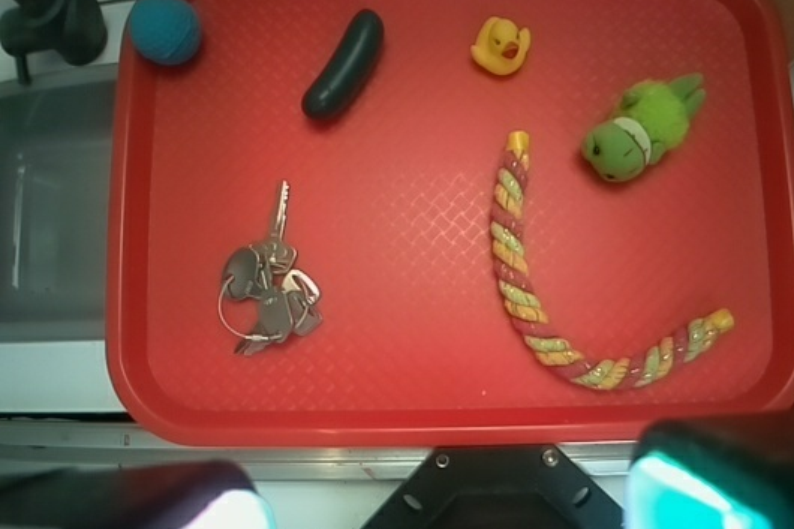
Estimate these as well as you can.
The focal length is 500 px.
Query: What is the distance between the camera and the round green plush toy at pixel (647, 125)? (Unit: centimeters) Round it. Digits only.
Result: 27
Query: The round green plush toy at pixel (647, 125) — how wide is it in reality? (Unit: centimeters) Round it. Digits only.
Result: 4
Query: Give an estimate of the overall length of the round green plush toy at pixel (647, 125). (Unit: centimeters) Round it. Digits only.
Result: 8
